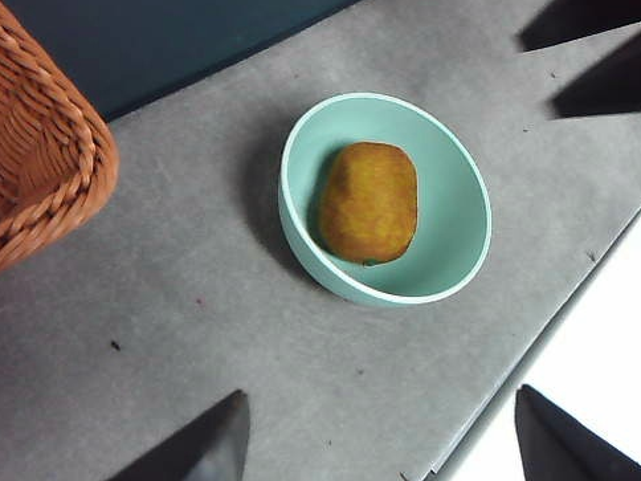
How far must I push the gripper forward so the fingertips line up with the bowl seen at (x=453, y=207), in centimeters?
24.5 cm
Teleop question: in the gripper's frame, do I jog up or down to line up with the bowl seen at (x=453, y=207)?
down
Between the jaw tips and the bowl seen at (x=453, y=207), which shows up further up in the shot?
the bowl seen at (x=453, y=207)
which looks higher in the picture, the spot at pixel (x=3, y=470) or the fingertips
the fingertips
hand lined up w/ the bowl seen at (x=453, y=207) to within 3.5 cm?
no
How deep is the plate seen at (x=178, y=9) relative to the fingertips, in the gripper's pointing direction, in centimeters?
27.8 cm
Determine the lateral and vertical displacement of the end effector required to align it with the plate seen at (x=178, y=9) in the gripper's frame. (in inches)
left 4.8 in, then up 3.3 in
